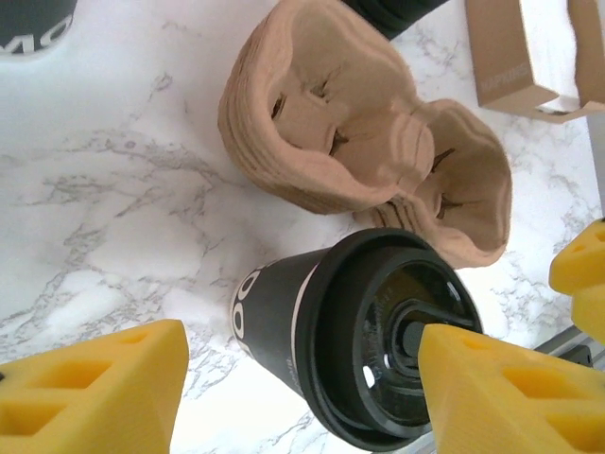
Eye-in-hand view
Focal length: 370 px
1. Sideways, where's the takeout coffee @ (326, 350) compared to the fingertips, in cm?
right by 0.8 cm
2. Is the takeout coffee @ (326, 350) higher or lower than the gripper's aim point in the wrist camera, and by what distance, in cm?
down by 3.0 cm
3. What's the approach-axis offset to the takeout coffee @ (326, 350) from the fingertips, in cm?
2.4 cm
